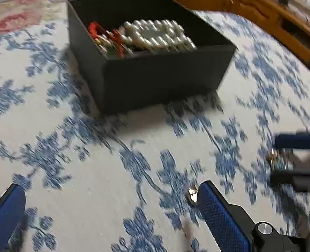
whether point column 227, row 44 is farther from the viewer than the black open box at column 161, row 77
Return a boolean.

True

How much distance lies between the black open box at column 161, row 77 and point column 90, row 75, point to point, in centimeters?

Approximately 5.9 centimeters.

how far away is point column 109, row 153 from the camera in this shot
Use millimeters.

Approximately 151 millimeters.

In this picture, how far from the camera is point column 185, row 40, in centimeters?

Approximately 20.0 centimeters.

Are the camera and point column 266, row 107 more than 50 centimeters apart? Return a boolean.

False

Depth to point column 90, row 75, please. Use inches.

Approximately 6.6 inches.

